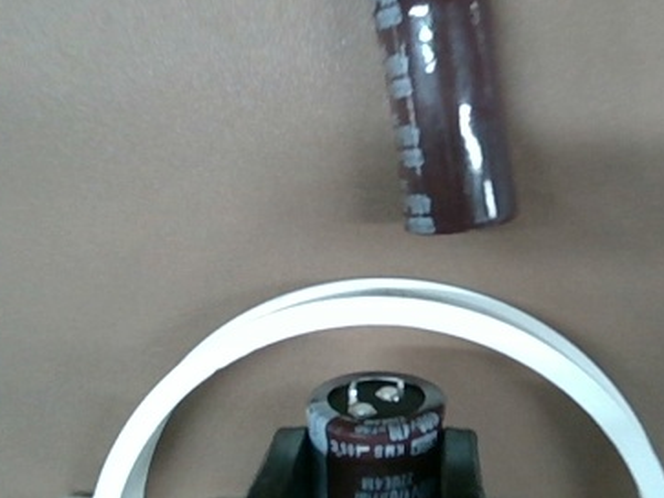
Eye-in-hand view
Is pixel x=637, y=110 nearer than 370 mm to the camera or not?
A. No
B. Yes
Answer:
B. Yes
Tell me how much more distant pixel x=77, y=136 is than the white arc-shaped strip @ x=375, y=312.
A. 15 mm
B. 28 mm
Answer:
B. 28 mm
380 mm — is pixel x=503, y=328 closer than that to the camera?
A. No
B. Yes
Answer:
B. Yes
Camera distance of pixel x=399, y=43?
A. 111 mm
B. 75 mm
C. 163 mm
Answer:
C. 163 mm
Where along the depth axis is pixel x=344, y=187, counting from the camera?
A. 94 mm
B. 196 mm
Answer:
B. 196 mm
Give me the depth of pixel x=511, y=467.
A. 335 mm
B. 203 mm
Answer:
B. 203 mm
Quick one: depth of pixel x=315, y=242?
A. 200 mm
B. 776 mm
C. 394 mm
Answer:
A. 200 mm
